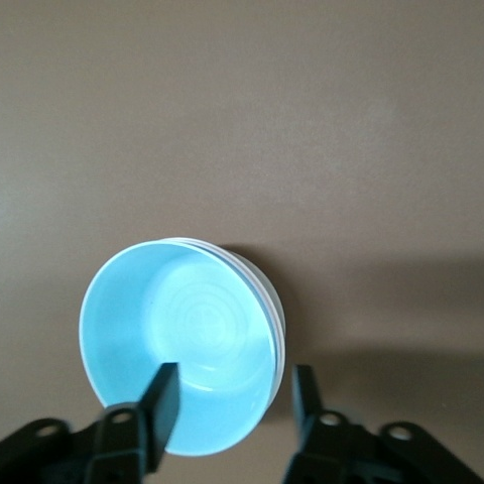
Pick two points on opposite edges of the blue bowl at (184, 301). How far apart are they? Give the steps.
True size ≈ 11.5 cm
Edges: (96, 275), (270, 401)
Apparent size = √((270 − 96)² + (401 − 275)²) = 215 px
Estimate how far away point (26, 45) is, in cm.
29.5
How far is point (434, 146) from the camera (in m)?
0.22
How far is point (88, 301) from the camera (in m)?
0.22
